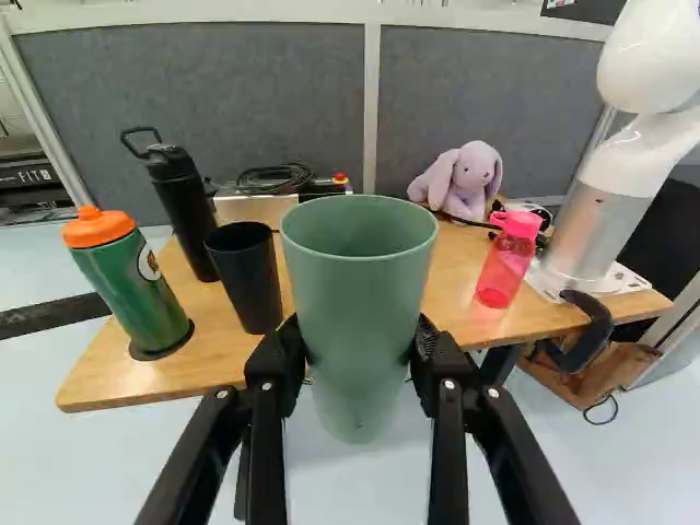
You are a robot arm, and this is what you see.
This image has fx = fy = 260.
Across, is the plush rabbit bigger than 30 cm?
[1] Yes
[2] No
[2]
What's the depth of the black cup near (254, 261) in this frame?
[1] 17.0 cm
[2] 34.0 cm
[2]
What distance separates the black bottle near (178, 183) from the camera?
[1] 42.0 cm
[2] 72.8 cm
[3] 219.0 cm
[4] 126.3 cm
[1]
If you measured from the camera, would the plush rabbit or the pink bottle near (511, 254) be closer?
[1] the plush rabbit
[2] the pink bottle
[2]
